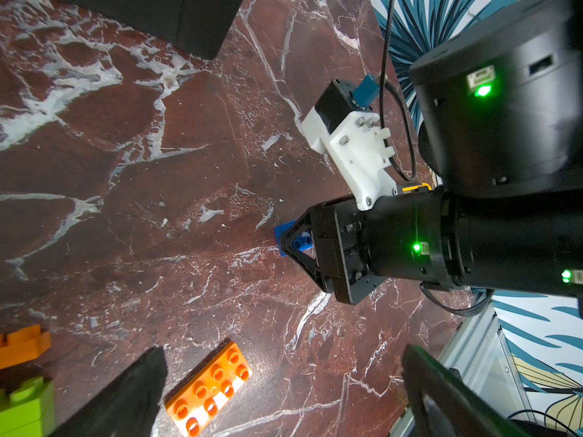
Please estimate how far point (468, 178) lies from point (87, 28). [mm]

298 millimeters

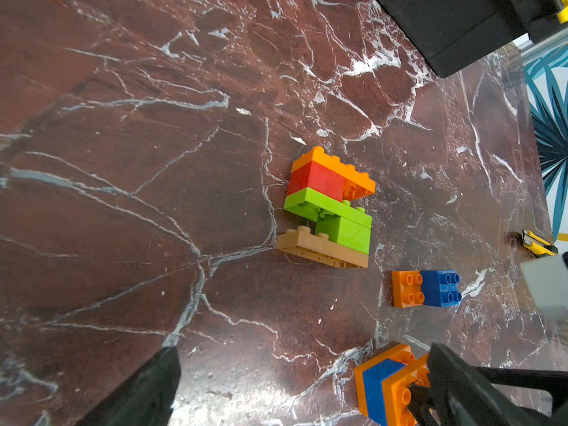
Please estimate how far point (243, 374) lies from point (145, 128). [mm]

154 millimeters

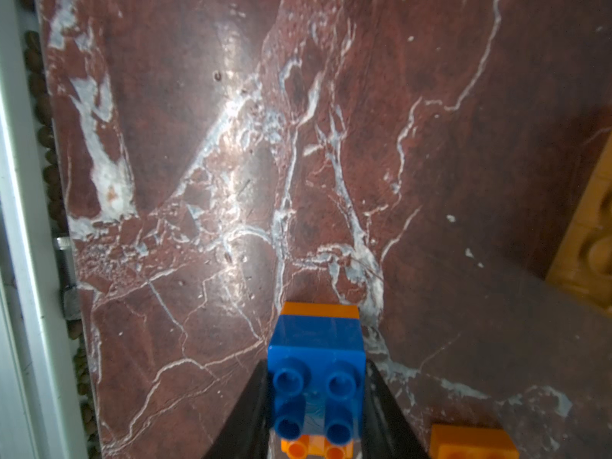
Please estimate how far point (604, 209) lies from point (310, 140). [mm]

104 millimeters

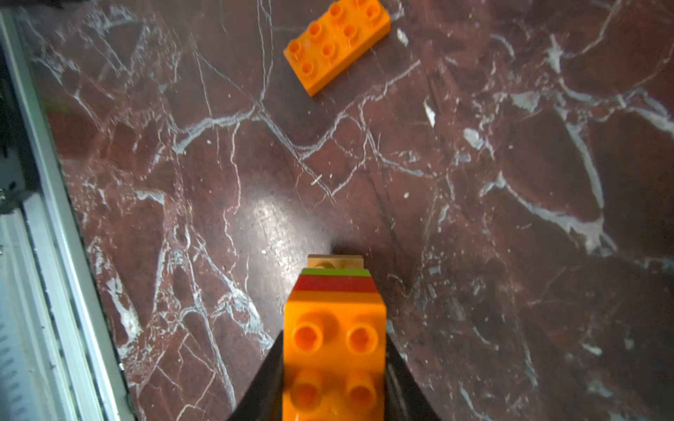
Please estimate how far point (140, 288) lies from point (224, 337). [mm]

70 millimeters

